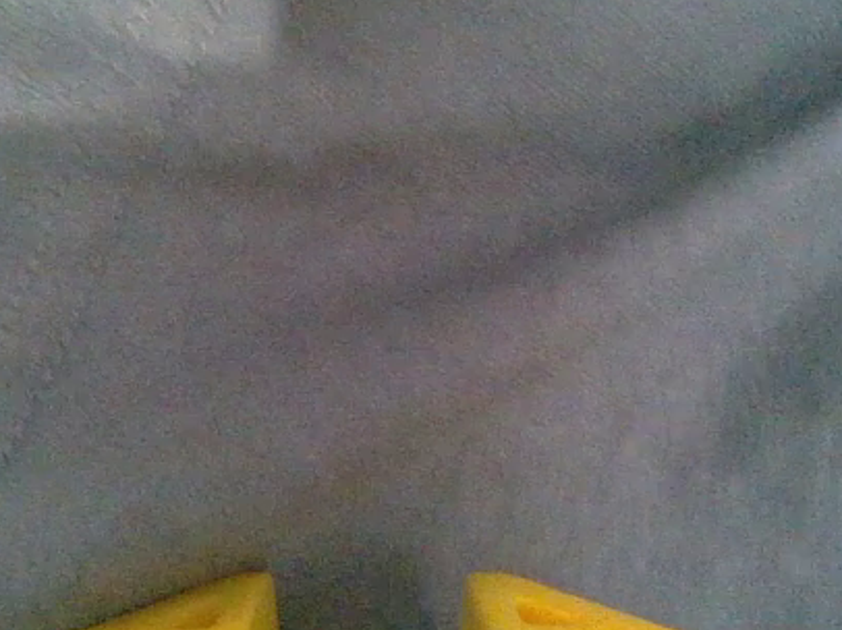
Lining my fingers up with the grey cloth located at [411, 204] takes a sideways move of 0.5 centimetres right.
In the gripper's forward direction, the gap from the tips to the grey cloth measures 2.7 centimetres.
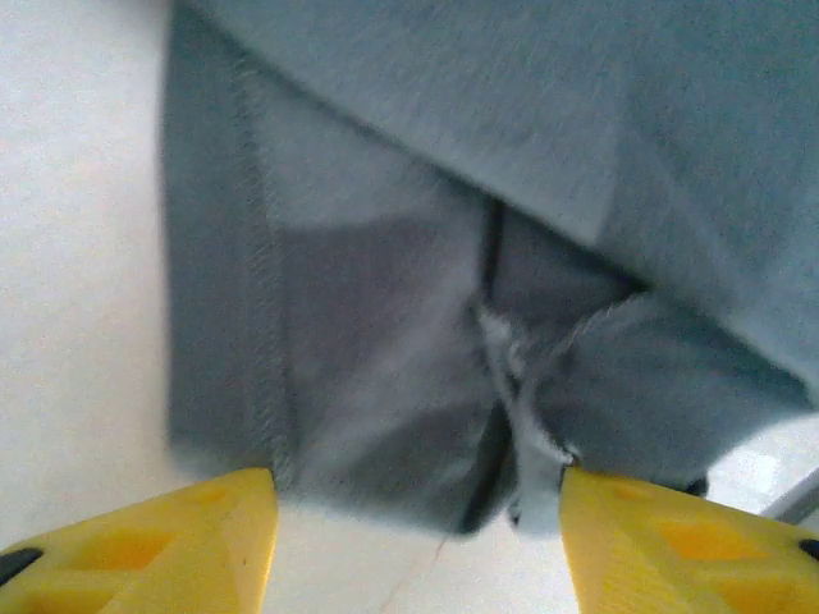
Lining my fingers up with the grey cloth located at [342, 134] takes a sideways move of 1.5 centimetres left.
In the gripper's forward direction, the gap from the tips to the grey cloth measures 3.0 centimetres.
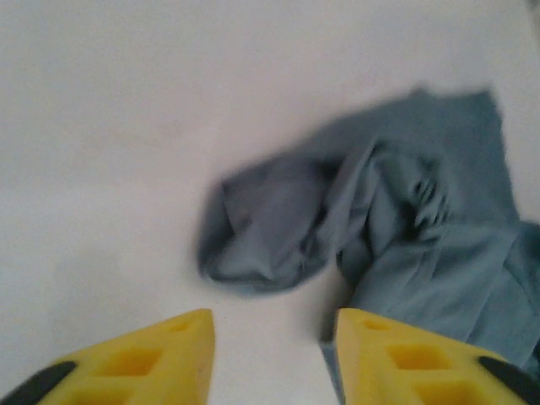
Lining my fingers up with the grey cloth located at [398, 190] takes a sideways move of 9.4 centimetres right.
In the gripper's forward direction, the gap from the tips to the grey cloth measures 16.1 centimetres.
